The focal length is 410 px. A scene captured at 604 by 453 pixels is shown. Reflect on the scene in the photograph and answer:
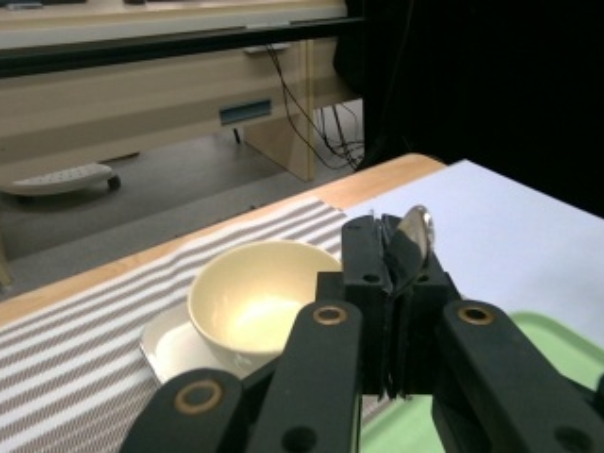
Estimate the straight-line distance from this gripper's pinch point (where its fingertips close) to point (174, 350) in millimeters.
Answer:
282

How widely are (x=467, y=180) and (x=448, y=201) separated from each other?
0.076 meters

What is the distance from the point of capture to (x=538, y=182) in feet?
3.887

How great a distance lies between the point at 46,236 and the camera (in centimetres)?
155.2

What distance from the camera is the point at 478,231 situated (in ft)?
1.572

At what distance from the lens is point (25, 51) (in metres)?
1.075

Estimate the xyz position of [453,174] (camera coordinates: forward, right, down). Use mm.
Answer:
(602, 230, -79)

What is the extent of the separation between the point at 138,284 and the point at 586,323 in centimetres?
42.9

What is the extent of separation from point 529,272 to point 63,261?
4.773 feet

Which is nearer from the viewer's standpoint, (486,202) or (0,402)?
(0,402)

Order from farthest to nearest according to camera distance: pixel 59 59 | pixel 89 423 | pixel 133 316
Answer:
pixel 59 59
pixel 133 316
pixel 89 423

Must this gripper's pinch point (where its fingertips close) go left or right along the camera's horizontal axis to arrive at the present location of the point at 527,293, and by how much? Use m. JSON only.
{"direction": "right", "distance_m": 0.206}

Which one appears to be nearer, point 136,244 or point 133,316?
point 133,316

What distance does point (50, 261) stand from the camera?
1.435 metres

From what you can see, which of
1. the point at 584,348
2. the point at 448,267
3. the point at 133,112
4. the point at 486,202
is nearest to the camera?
the point at 584,348

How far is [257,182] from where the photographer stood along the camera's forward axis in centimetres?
186.0

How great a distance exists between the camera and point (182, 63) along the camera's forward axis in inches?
53.09

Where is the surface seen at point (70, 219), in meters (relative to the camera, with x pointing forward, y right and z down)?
(1.640, -0.882, -0.026)

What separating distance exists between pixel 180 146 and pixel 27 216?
30.69 inches

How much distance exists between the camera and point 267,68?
151.7 cm

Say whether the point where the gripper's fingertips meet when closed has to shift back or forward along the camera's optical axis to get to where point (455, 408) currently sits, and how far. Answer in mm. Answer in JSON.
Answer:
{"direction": "back", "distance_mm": 42}

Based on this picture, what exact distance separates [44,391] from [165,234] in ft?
4.157

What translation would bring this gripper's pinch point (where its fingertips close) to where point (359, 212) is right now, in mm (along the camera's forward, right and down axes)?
(406, 55, -26)

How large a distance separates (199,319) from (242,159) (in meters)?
1.811

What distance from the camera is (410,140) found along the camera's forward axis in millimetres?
1596

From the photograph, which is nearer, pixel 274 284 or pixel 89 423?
pixel 89 423

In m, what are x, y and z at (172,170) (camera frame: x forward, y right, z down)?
(1.960, -0.597, -0.260)
